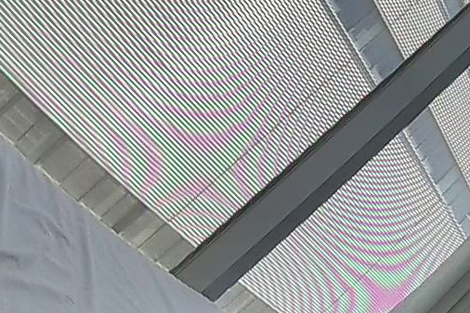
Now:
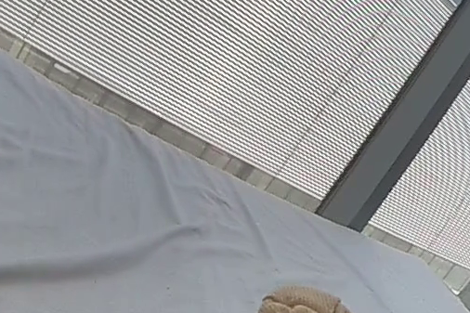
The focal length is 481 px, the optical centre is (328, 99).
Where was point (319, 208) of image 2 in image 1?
[177, 266]
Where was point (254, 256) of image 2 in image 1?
[73, 301]
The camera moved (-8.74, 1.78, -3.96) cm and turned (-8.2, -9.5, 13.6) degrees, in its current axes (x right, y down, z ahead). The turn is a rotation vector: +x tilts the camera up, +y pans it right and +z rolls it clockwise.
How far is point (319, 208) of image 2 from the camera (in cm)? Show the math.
In image 1: (177, 266)
Lens distortion: too large to triangulate
Depth by eye ≈ 159.0 cm
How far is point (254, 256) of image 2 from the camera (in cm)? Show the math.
In image 1: (73, 301)
Lens distortion: too large to triangulate
Depth by eye ≈ 84.3 cm
